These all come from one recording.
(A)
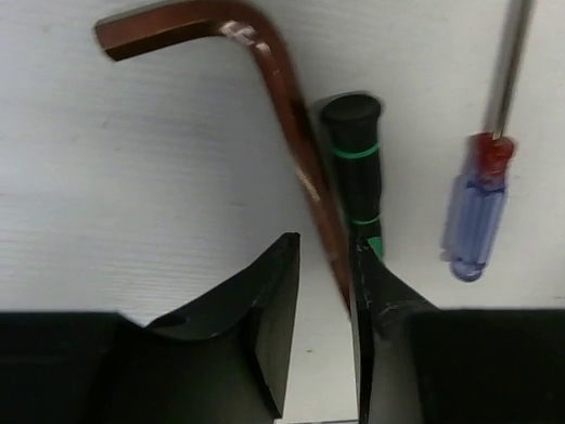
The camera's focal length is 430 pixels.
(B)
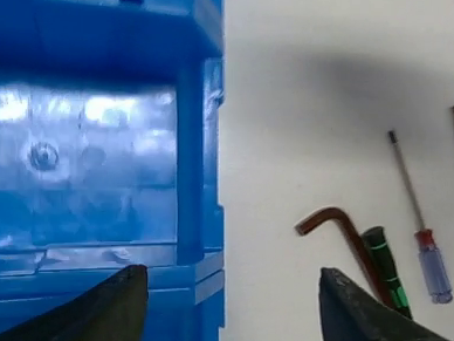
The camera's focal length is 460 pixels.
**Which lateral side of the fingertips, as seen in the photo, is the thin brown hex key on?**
Right.

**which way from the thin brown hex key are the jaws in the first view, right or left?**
Right.

